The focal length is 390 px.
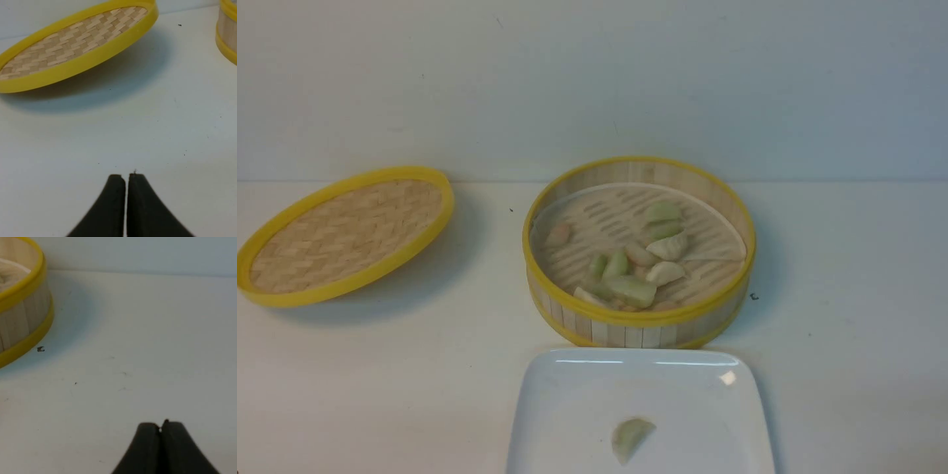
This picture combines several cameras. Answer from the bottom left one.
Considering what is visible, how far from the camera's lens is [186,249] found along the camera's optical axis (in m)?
0.55

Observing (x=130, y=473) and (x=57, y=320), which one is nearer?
(x=130, y=473)

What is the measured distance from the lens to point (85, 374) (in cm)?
39.8

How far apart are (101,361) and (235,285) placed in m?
0.25

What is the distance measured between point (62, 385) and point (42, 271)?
141 millimetres

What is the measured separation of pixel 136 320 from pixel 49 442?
20.6 cm

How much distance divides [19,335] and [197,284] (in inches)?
10.46

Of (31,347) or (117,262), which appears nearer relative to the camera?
(31,347)

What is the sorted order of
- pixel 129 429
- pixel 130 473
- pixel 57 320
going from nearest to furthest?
pixel 130 473 → pixel 129 429 → pixel 57 320

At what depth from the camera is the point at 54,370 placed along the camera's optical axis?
406 mm

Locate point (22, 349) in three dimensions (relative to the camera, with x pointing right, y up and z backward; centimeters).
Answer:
(-10.4, 0.7, -43.0)

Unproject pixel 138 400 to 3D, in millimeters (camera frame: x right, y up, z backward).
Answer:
(19, -42, -364)

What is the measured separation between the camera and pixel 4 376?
0.40m

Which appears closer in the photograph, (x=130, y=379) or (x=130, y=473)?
(x=130, y=473)

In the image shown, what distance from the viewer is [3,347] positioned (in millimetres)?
410

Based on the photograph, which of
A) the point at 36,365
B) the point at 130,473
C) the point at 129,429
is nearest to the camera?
the point at 130,473

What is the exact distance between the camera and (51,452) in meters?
0.32

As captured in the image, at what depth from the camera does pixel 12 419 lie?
354 mm

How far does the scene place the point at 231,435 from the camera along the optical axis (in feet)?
1.06

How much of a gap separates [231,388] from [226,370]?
0.091 feet

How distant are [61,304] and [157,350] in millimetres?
163

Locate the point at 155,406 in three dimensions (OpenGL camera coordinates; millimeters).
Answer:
(34, -47, -356)

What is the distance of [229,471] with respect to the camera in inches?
11.66
